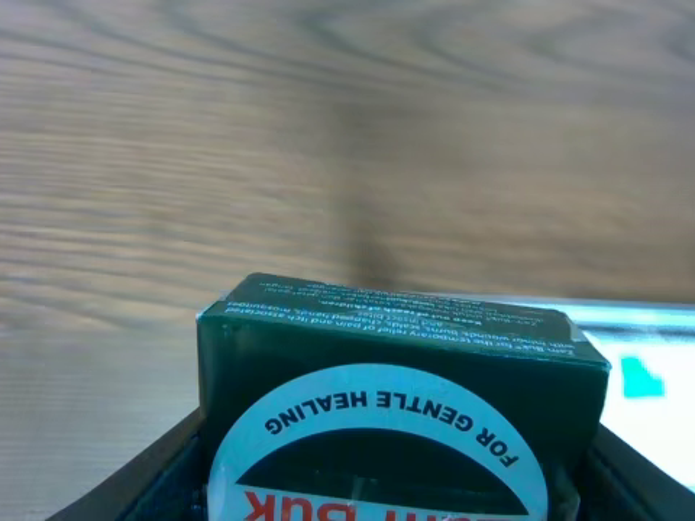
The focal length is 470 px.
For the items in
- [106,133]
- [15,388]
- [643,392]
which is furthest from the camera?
[106,133]

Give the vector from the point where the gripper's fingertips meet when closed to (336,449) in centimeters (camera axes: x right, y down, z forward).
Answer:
(-0.6, -0.5, -2.3)

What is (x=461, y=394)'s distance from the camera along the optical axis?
0.226 feet

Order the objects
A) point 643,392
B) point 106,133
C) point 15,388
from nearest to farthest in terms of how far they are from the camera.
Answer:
point 643,392
point 15,388
point 106,133

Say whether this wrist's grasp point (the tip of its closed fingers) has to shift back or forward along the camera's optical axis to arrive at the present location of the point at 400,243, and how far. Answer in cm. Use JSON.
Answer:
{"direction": "forward", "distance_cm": 27.3}

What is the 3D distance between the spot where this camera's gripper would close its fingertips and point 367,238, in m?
0.28

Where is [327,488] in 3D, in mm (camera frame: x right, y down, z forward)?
(-3, 36, 74)

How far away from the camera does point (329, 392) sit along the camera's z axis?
7.1cm

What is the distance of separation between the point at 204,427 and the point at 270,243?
287mm

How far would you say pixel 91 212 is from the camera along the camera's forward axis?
352mm

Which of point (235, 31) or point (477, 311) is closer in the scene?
point (477, 311)

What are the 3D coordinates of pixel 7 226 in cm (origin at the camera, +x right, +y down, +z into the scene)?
(-24.2, -2.4, 34.6)

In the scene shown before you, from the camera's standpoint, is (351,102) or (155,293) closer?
(155,293)

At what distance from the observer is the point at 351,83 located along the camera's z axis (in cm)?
38.2

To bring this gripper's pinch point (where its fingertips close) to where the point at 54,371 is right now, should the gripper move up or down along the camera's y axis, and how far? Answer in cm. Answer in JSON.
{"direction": "down", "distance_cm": 4.3}

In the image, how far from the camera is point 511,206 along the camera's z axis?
0.38m

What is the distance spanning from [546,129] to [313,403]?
1.274ft

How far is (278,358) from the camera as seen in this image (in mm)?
72

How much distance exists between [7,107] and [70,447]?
0.821 ft

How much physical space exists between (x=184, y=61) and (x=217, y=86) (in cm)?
3.2

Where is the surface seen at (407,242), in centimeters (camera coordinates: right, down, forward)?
(4.8, -1.4, 36.8)

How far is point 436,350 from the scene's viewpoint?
0.225 ft

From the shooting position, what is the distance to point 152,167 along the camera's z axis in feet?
1.18

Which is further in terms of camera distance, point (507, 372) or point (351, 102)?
point (351, 102)

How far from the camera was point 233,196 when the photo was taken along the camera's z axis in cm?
36.2

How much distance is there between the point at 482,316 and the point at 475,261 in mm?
297

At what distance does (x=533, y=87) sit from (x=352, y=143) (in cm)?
16.7
